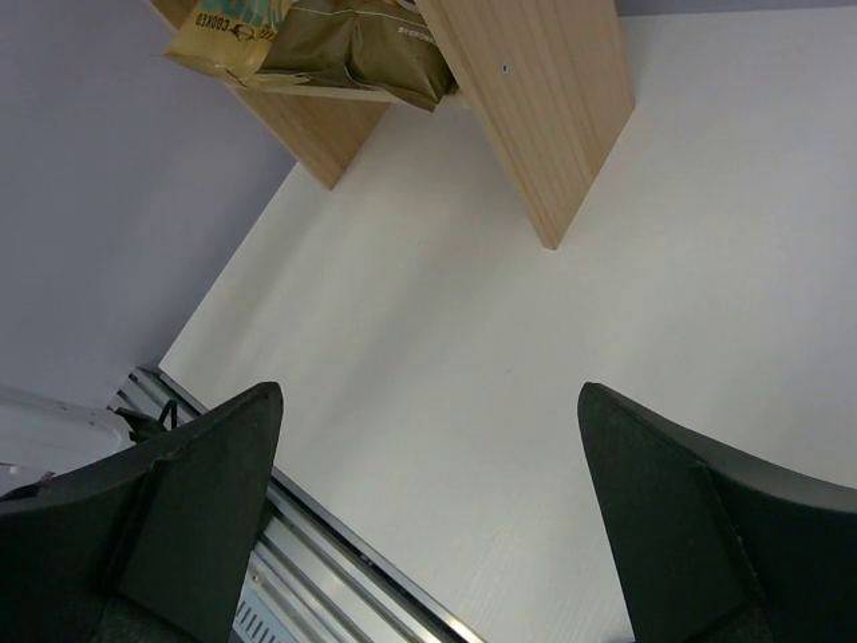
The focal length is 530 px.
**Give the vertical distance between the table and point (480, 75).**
0.224 m

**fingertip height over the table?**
0.338 m

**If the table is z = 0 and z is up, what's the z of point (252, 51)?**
0.258 m

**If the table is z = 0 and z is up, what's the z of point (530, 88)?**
0.169 m

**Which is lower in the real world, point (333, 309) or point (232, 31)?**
Point (333, 309)

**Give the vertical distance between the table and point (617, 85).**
0.056 m

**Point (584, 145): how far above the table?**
0.054 m

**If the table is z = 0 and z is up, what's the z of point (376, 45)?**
0.261 m

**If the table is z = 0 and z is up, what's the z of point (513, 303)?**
0.000 m

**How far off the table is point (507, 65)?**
0.206 m

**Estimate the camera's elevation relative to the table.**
0.463 m

